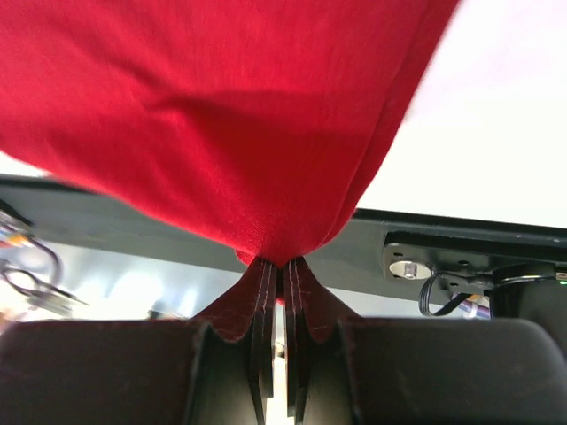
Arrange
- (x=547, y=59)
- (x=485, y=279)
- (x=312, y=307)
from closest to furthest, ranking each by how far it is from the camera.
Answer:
(x=312, y=307)
(x=547, y=59)
(x=485, y=279)

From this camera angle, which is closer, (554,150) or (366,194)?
(554,150)

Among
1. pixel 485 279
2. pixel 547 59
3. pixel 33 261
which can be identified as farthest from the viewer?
pixel 33 261

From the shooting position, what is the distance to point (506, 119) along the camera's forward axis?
128mm

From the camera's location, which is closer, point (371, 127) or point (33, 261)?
point (371, 127)

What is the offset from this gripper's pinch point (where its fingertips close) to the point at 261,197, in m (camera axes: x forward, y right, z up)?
(0.009, -0.006, 0.025)

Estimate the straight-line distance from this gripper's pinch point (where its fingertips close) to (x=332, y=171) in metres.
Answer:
0.04

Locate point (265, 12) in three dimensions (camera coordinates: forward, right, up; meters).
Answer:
(0.112, -0.005, 0.064)

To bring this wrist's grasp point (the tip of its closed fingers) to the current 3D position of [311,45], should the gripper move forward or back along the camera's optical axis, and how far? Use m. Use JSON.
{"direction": "back", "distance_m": 0.032}

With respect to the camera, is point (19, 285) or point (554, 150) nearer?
point (554, 150)

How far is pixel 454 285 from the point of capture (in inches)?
9.51

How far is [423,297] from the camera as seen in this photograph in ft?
0.84

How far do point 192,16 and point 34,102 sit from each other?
106 mm

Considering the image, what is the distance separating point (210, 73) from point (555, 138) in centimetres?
13.4

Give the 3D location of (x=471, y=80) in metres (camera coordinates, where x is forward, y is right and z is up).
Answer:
(0.118, 0.065, 0.045)

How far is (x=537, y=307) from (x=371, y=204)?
10.4cm

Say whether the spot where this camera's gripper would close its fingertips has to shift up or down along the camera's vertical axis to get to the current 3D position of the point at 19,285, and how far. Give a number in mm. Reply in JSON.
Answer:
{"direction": "down", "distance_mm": 118}

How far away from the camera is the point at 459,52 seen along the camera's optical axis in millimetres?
111

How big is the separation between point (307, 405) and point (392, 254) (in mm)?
178

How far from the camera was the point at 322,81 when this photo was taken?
12.7 centimetres

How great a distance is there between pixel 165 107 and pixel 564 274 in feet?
0.74

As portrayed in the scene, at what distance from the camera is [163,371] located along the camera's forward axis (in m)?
0.03

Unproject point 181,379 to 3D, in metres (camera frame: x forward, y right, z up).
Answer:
(0.029, -0.009, -0.014)

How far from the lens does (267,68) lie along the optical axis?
0.423 feet

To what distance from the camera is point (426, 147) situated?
0.15 meters

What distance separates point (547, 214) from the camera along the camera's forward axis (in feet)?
0.55

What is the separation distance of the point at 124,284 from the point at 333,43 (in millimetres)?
577
